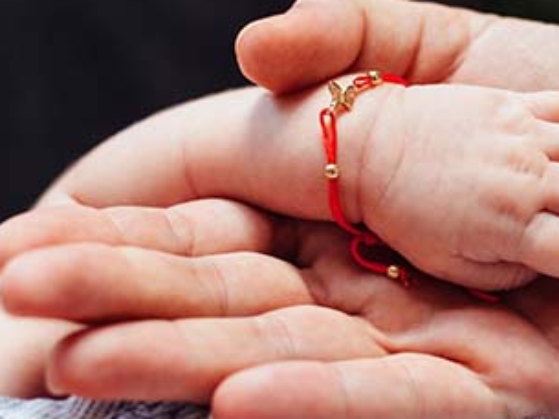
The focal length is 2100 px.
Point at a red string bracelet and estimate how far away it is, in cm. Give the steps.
Location: (336, 172)
Endpoints: (334, 81), (404, 286)
Size in the image = √((404 - 334)² + (286 - 81)²) = 217 px
Real size ≈ 4.1 cm
Distance from the camera = focal length · real size / size in the image = 2100 · 4.1 / 217 = 39.7 cm
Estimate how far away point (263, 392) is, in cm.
35.6
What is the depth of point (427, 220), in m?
0.387
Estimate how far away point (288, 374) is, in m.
0.361
